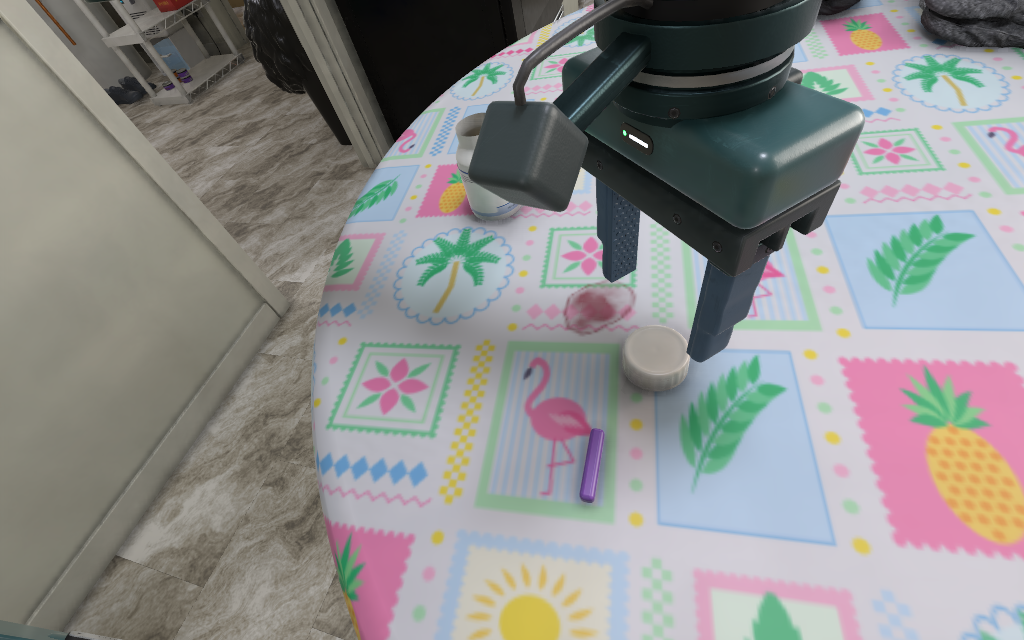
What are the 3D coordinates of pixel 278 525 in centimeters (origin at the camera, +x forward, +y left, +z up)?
(110.1, 56.2, -49.4)

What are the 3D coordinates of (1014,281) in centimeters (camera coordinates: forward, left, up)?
(30.4, -33.4, 2.6)

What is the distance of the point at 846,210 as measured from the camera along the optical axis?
370 millimetres

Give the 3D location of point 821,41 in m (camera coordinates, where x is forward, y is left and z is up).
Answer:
(0.540, -0.365, 0.328)

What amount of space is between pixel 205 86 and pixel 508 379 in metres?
3.953

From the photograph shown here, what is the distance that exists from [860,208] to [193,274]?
4.819 feet

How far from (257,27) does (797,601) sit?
2.384 m

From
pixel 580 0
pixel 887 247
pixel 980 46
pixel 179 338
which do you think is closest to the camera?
pixel 887 247

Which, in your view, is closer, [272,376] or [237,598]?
[237,598]

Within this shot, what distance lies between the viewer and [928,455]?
0.250 metres

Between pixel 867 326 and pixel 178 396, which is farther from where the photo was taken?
pixel 178 396

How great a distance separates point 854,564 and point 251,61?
4.258 m

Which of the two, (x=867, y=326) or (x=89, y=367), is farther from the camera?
(x=89, y=367)

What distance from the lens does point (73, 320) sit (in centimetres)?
101.8

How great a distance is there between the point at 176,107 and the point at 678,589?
3.964 m

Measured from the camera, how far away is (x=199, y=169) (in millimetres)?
2398

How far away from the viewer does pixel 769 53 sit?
5.27 inches

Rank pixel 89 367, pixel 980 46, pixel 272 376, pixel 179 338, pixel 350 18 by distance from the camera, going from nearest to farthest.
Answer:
pixel 980 46
pixel 89 367
pixel 179 338
pixel 272 376
pixel 350 18

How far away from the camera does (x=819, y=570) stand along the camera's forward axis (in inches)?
8.97

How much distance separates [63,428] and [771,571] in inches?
54.37

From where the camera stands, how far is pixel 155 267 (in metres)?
1.171

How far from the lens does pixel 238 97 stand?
2944 mm

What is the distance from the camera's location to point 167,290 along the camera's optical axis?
47.42 inches
